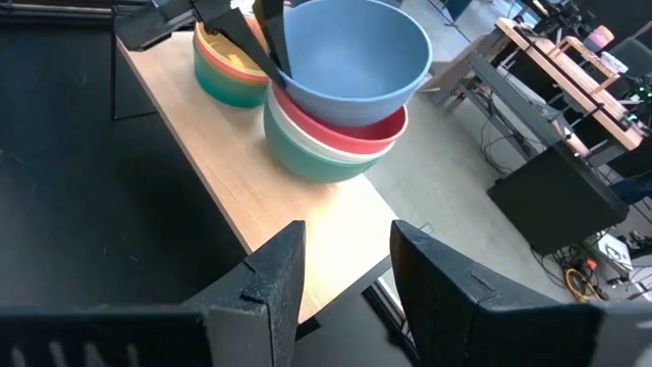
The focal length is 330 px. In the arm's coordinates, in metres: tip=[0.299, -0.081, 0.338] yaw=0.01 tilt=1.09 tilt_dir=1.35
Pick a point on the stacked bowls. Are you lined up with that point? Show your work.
Stacked bowls: at (331, 138)
Spot straight below the gripper: below the image
Offset right in the image: about 0.040 m
Offset up in the image: about 0.166 m
Image right, in the arm's axes = (cos(yaw), sin(yaw)) = (cos(0.01), sin(0.01)) = (1.000, 0.010)
Image up, in the arm's axes = (-sin(yaw), cos(yaw)) = (-0.010, 1.000)
Move = offset right * image right + offset up * image up = 0.040 * (1.000, 0.010) + 0.166 * (-0.010, 1.000) = (0.038, 0.166) m
New position = tip + move = (0.299, -0.081) + (0.038, 0.166) = (0.337, 0.085) m
Length of the move = sqrt(0.038^2 + 0.166^2) = 0.170 m
Lined up (within 0.02 m)? 0.170 >= 0.02, so no
